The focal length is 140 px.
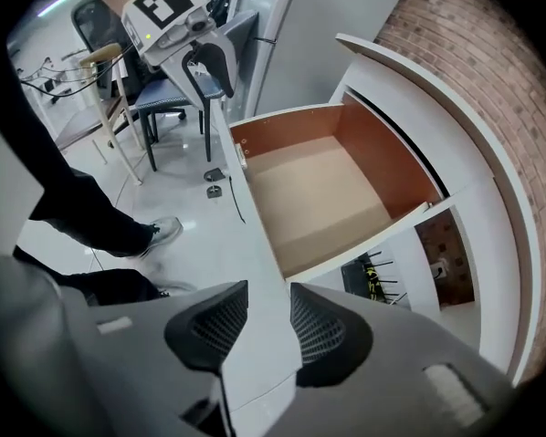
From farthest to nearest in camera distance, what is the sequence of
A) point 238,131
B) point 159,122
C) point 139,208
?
point 159,122, point 139,208, point 238,131

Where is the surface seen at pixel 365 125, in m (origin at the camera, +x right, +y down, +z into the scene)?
(0.200, -0.198, 0.231)

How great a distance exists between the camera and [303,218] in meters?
0.27

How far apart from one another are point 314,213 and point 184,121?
133.3 cm

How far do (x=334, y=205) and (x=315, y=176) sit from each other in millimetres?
79

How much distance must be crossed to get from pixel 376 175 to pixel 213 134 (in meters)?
1.09

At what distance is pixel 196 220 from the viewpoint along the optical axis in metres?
0.63

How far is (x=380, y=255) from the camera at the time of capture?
66.8 cm

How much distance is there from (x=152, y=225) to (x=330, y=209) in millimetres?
728

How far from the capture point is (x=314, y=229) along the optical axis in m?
0.27

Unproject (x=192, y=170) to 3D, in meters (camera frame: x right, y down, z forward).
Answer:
(-0.488, -0.293, 0.737)

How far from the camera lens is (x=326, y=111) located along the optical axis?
26.3 cm

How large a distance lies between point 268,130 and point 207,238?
53.1cm

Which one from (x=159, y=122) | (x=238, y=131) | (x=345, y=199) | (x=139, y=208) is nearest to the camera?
(x=238, y=131)

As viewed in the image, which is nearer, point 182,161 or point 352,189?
point 352,189

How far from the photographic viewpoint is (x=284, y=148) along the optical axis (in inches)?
12.83

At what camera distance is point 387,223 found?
10.15 inches

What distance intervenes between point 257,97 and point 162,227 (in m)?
0.74

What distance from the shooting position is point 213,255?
1.894ft

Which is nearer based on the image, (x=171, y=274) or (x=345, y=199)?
(x=345, y=199)

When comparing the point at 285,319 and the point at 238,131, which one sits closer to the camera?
the point at 238,131

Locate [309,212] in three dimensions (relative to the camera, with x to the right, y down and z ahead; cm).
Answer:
(7.3, -1.3, 27.6)

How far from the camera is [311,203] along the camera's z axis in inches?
11.06
